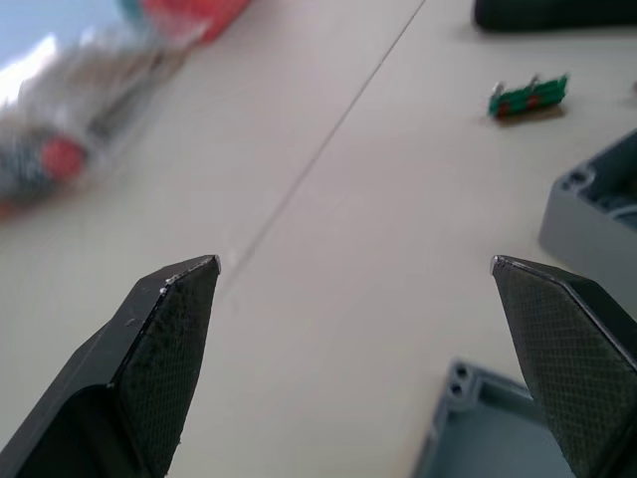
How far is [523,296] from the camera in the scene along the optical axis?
0.087 metres

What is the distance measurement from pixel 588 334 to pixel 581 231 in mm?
127

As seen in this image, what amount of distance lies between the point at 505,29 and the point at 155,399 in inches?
14.80

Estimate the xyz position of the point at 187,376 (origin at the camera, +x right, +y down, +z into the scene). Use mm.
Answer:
(-26, 28, 77)

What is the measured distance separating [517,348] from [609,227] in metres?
0.100

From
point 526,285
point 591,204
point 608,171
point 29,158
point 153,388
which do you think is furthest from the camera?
point 29,158

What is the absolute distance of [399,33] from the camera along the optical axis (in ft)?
1.237

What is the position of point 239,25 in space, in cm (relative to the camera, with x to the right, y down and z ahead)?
(-10.2, -27.2, 50.5)

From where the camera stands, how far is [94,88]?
0.424 m

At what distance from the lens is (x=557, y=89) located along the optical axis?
251mm

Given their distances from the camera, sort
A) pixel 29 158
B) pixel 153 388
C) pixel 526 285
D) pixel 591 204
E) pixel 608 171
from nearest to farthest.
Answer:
pixel 153 388
pixel 526 285
pixel 591 204
pixel 608 171
pixel 29 158

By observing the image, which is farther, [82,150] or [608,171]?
[82,150]

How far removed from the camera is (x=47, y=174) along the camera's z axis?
0.345m

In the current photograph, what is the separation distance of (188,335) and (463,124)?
25.4 centimetres

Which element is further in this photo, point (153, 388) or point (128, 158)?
point (128, 158)

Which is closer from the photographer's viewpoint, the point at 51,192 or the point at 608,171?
the point at 608,171

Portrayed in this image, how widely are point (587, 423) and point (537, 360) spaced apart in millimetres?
16

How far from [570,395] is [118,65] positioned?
20.40 inches

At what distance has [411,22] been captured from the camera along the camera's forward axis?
38.2 cm

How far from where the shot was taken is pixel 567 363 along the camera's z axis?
70mm

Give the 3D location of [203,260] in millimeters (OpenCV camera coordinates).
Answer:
(-27, 6, 93)

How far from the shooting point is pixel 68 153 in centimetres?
35.2

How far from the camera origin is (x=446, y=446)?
15.4 cm
